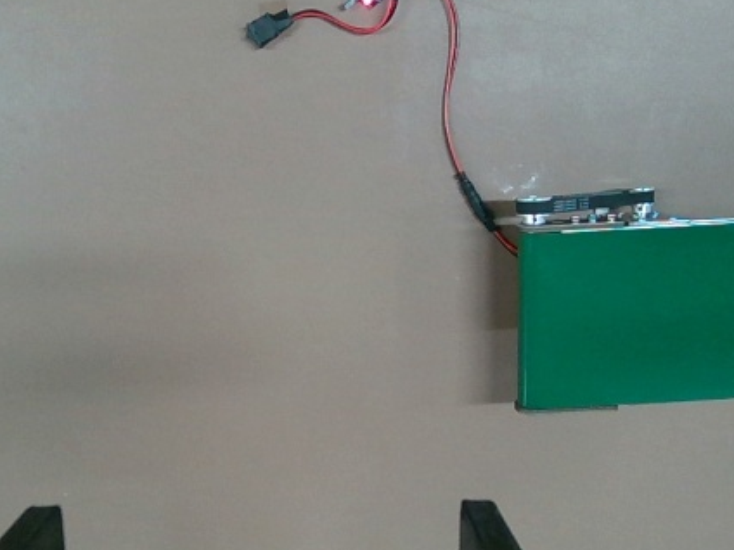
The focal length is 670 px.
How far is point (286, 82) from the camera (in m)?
0.57
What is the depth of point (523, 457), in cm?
64.0
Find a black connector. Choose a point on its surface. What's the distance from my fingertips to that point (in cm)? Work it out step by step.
Where the fingertips would meet: pixel (266, 518), depth ≈ 16.4 cm
Black connector: pixel (262, 31), depth ≈ 54.9 cm
Ahead = object depth - fingertip depth = 54.9 - 16.4 = 38.5 cm
Right of the fingertips ≈ -2.8 cm
Down from the fingertips ≈ -25.4 cm
Total distance = √(ahead² + right² + down²) = √(38.5² + (-2.8)² + (-25.4)²) = 46.2 cm
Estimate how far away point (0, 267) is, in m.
0.60
